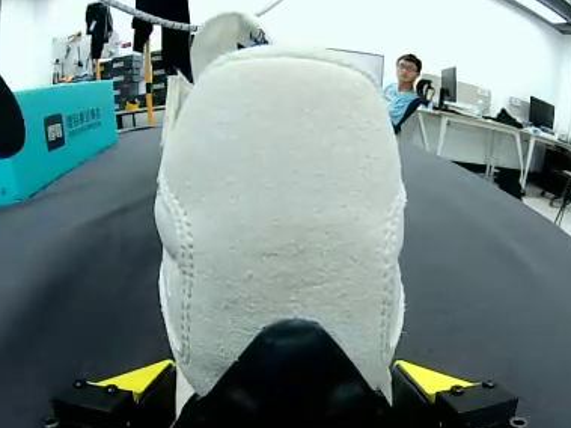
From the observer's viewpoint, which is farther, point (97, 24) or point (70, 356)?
point (97, 24)

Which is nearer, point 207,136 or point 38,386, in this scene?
point 207,136

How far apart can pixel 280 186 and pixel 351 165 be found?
0.054ft

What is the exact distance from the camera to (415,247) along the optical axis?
22.9cm

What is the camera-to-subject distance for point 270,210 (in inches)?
2.69

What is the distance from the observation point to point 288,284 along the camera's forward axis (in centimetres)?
6.9

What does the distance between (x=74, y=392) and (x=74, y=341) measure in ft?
0.31

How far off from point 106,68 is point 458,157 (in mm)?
3926

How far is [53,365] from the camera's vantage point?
113 millimetres

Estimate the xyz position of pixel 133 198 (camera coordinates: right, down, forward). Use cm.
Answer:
(-16.6, -2.0, 32.1)

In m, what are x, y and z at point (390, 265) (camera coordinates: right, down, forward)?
(0.025, 0.012, 0.071)

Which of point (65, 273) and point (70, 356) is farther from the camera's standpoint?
point (65, 273)

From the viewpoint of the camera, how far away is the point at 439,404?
0.07 metres

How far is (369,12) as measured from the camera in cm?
275.4

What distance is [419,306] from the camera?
165mm

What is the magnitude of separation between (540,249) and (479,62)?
3.98 meters

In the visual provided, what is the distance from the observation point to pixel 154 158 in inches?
19.45

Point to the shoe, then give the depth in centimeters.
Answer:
(282, 210), 6.8 centimeters
